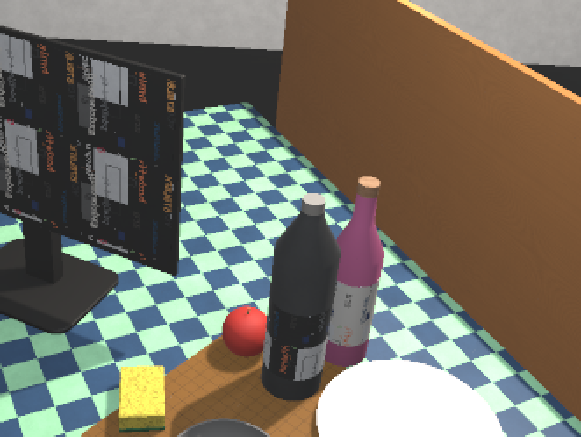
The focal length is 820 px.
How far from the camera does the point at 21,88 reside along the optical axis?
114.2cm

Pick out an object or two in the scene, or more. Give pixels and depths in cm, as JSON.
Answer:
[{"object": "bottle", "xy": [357, 279], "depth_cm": 116.4}, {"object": "monitor", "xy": [39, 153], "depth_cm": 118.9}]

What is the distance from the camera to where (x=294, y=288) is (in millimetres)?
1077

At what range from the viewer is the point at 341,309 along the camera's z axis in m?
1.198

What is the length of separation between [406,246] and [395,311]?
0.316m

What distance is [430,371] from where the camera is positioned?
1.241 m

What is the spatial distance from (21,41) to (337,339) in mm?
617

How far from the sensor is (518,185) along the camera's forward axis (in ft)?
4.421

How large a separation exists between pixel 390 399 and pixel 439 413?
0.232ft

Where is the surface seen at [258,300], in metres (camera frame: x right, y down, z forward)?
(-0.052, 0.135, 1.362)

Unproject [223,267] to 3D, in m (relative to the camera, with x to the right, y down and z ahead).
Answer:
(-0.115, 0.084, 1.427)

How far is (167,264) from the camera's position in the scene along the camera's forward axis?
119.1cm

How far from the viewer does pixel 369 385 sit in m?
1.213

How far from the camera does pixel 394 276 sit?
145.4cm
